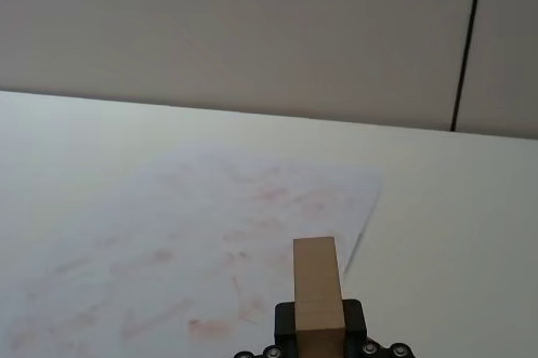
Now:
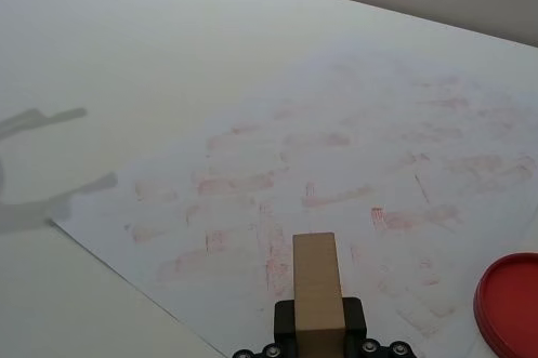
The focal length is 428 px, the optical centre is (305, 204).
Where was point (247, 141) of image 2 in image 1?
[71, 278]
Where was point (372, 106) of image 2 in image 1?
[197, 213]
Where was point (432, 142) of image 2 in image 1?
[250, 238]
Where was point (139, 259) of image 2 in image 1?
out of view
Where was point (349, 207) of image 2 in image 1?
[167, 325]
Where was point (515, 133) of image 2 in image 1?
[326, 212]
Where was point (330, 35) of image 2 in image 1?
[163, 148]
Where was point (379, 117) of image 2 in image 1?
[203, 223]
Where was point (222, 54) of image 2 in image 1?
[55, 189]
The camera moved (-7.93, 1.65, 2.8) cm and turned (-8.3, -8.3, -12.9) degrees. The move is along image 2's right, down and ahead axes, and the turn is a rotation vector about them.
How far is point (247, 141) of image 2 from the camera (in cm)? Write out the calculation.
In image 1: (71, 278)
Lens distortion: small
Without the rotation = (71, 278) rotated by (8.3, 8.3, 12.9) degrees = (144, 170)
Shift in x = 144 - 247 = -103 px
Pixels from centre = 144 - 305 = -161 px
Depth = (focal length * move right - pixels from centre * move ahead) / shift = (428 * (-7.93) - (-161) * 2.8) / (-103) = (-3394.04 - (-450.8)) / (-103) = -2943.24 / (-103) = 28.6 cm
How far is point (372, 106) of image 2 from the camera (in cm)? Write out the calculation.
In image 1: (197, 213)
Lens distortion: small
Without the rotation = (197, 213) rotated by (8.3, 8.3, 12.9) degrees = (267, 134)
Shift in x = 267 - 372 = -105 px
Pixels from centre = 267 - 305 = -38 px
Depth = (focal length * move right - pixels from centre * move ahead) / shift = (428 * (-7.93) - (-38) * 2.8) / (-105) = (-3394.04 - (-106.4)) / (-105) = -3287.64 / (-105) = 31.3 cm
